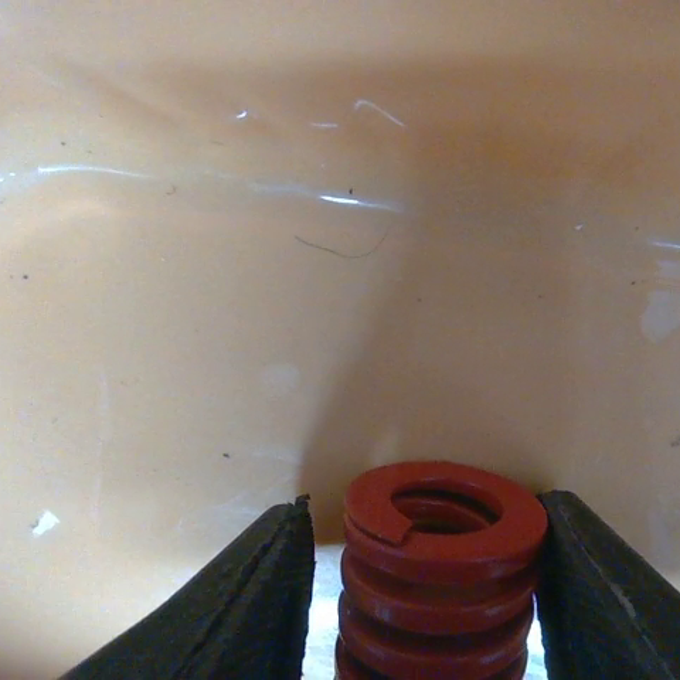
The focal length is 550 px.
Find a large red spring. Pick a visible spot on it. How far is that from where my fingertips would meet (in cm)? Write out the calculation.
Where the fingertips would meet: pixel (407, 527), depth ~ 9.6 cm
Large red spring: pixel (421, 570), depth ~ 7.5 cm
Ahead = object depth - fingertip depth = 7.5 - 9.6 = -2.1 cm
Right of the fingertips ~ 0.2 cm
Down from the fingertips ~ -0.1 cm
Distance = sqrt(ahead**2 + right**2 + down**2) = sqrt((-2.1)**2 + 0.2**2 + (-0.1)**2) = 2.1 cm
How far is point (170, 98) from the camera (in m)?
0.088
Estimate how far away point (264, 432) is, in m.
0.097
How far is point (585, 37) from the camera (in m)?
0.081
